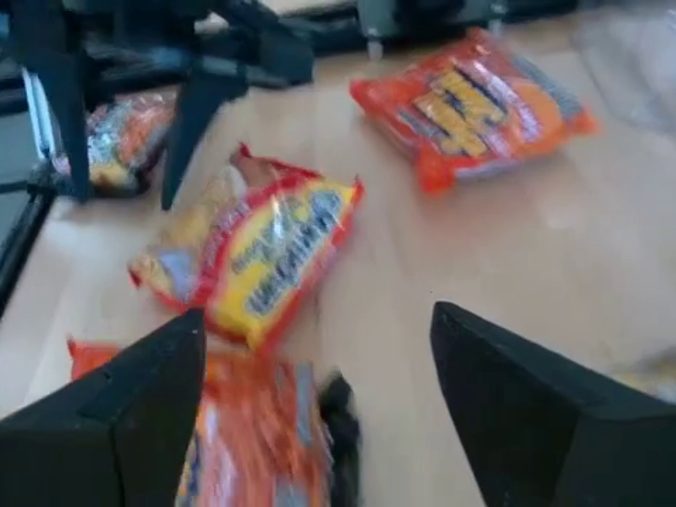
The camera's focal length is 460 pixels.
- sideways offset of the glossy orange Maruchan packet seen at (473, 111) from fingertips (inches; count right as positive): 4.7
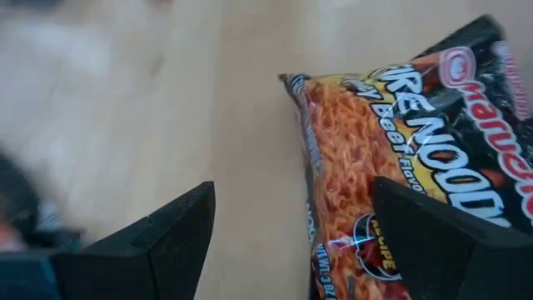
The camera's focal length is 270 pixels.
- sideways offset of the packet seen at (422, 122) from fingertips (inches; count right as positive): 2.3
